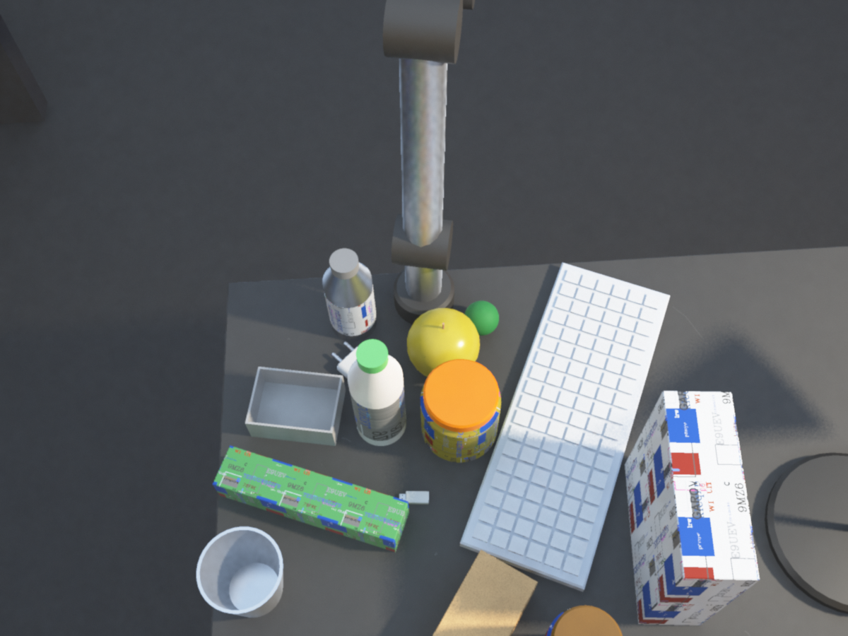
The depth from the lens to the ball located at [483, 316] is 102.5 cm.
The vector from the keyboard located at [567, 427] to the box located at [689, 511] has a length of 23.9 cm.
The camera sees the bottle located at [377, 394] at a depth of 88.5 cm.
